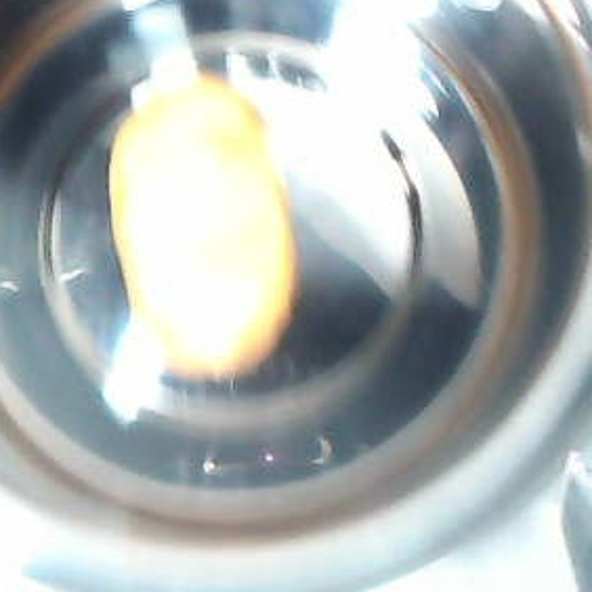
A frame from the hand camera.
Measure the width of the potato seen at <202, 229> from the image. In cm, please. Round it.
roughly 5 centimetres
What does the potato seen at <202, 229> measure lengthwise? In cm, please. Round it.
Estimated 9 centimetres.
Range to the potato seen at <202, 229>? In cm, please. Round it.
It's 26 centimetres away.
